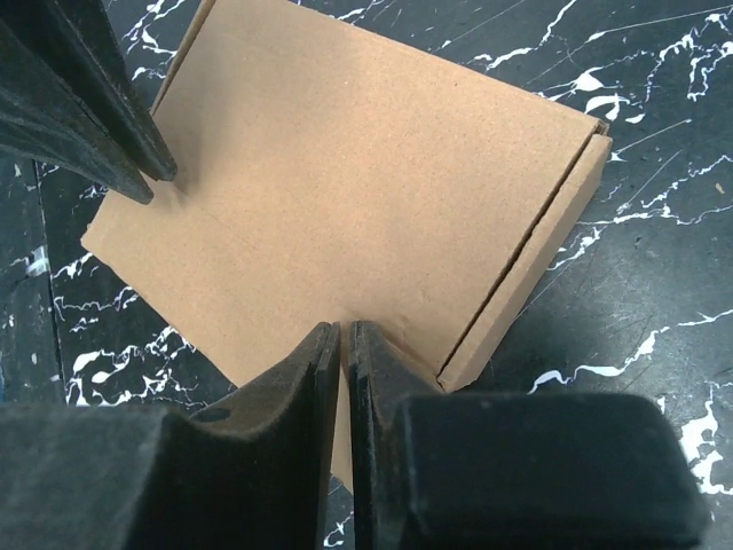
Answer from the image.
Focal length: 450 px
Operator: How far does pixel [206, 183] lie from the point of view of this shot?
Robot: Roughly 187 mm.
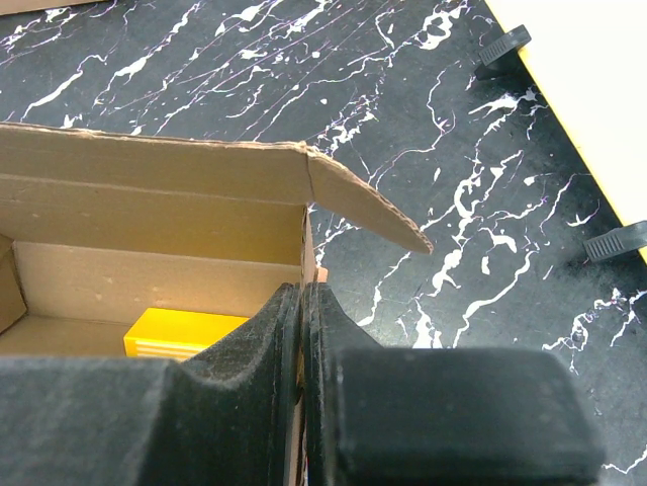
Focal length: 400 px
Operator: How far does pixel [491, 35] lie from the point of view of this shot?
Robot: Roughly 308 mm.
